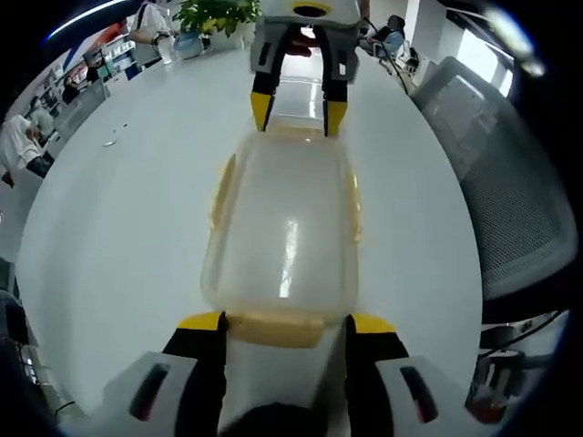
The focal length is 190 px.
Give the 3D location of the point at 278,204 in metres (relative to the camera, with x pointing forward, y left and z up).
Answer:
(0.160, 0.008, 0.018)

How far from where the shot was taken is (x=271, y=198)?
6.36 inches

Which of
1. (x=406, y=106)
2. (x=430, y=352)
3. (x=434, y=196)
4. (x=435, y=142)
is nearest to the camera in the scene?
(x=430, y=352)

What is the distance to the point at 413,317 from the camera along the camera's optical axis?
0.12 m

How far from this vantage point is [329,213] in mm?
156

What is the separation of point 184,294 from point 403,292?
0.17 metres

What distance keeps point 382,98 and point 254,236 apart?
33.6 centimetres

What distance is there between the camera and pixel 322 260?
0.456ft

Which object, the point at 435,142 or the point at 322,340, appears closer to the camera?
the point at 322,340

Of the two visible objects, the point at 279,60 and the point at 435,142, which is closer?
the point at 279,60

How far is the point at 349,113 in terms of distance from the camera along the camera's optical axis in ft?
0.75

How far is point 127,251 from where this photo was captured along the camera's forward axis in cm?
13.8

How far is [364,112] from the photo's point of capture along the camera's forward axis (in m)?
0.23

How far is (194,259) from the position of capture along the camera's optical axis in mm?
138

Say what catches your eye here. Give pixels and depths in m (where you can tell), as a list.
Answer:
- mesh office chair (510, 182)
- white round table (118, 227)
- clear plastic food container (285, 227)
- yellow side latch (221, 182): 0.164 m

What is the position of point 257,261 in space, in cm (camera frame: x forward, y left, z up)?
(13.8, 2.3, -2.6)

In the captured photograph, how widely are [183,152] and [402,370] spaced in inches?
10.23

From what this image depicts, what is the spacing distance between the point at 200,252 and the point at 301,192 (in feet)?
0.32
